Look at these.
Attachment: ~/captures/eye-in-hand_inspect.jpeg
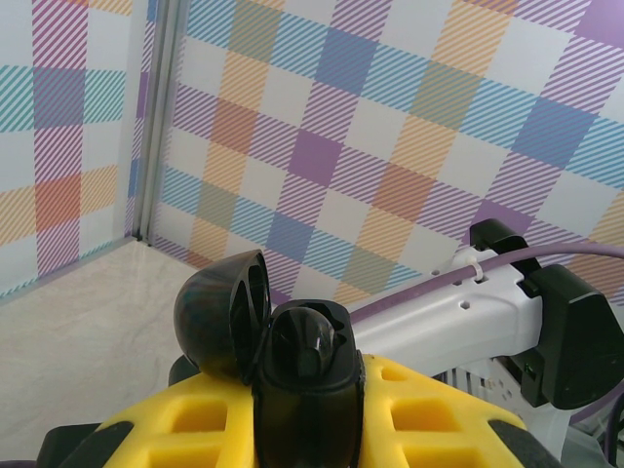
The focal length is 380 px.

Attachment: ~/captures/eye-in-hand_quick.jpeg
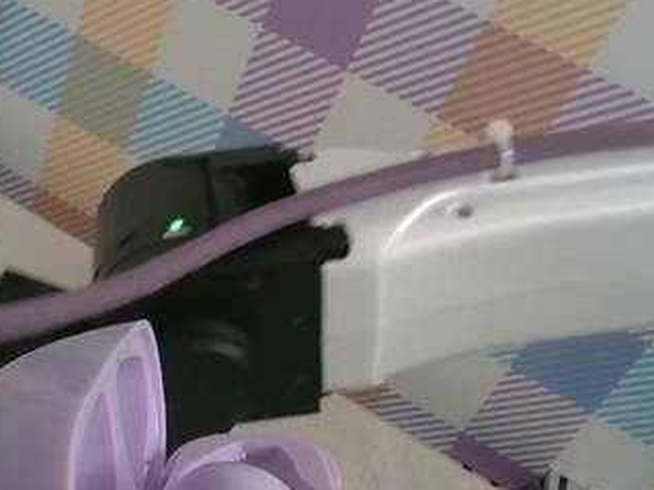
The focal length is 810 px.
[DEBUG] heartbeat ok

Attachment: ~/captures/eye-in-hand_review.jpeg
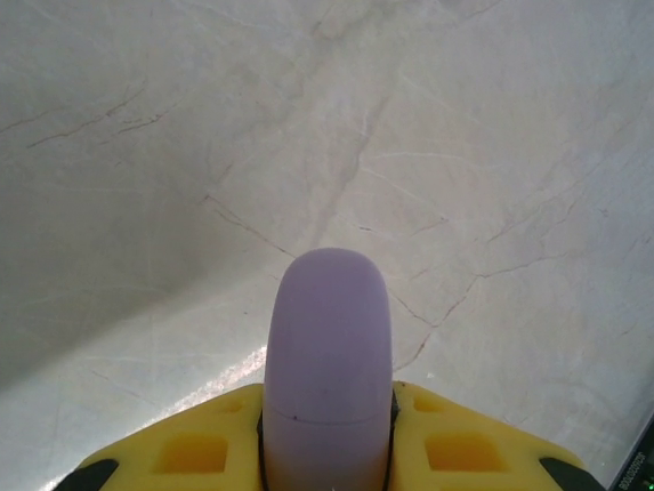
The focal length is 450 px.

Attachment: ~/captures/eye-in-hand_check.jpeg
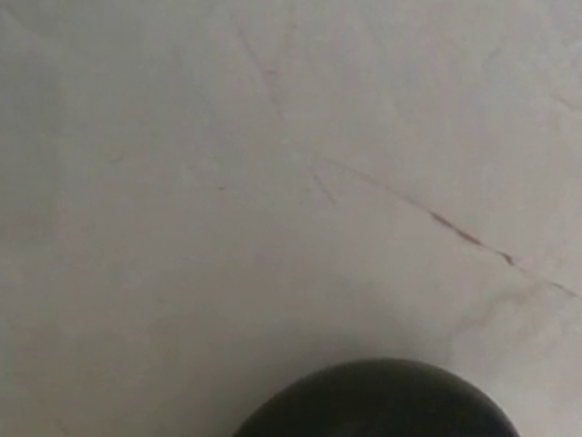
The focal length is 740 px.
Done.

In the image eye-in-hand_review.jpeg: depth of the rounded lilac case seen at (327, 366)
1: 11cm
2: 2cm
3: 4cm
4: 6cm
4
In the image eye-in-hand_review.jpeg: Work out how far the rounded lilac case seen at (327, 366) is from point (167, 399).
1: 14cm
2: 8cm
2
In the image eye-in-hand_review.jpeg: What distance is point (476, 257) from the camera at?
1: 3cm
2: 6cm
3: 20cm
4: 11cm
3
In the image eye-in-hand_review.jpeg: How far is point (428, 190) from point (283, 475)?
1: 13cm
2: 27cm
1
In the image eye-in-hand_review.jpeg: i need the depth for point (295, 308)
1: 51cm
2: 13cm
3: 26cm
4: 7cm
4
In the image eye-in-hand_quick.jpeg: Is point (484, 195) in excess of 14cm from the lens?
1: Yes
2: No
1
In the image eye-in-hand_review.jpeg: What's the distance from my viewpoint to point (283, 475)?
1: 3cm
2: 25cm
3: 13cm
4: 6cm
4
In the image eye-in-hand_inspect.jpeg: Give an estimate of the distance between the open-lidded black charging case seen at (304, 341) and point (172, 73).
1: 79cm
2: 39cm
1
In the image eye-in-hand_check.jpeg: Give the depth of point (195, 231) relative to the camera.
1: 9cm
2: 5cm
1
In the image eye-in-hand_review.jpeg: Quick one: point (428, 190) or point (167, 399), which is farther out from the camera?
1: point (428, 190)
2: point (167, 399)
1
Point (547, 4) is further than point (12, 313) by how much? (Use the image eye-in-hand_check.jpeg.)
3cm.
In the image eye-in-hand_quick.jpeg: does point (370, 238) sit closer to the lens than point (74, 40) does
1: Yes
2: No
1
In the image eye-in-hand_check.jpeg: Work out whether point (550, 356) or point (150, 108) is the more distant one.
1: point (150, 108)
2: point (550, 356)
2
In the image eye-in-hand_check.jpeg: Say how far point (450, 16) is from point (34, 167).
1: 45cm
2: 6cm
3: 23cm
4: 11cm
2
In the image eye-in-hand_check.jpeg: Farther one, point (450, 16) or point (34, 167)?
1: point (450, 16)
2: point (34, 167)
1
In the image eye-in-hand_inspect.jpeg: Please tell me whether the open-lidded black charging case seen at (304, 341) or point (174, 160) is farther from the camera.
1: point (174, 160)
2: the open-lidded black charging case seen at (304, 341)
1
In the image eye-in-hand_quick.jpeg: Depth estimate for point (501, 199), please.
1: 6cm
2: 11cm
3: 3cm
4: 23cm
4
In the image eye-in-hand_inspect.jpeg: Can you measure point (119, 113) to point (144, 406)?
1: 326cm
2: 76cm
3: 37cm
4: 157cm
2
